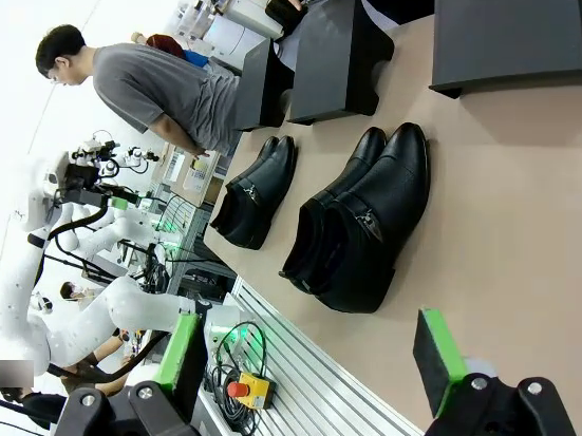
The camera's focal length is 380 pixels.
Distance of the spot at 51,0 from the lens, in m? 2.43 metres
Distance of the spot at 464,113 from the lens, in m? 0.46 metres
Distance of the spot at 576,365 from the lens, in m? 0.25 metres
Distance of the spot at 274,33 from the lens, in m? 2.91 metres
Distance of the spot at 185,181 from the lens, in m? 2.00 metres
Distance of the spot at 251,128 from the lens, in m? 1.04 metres
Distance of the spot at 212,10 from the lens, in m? 2.87 metres
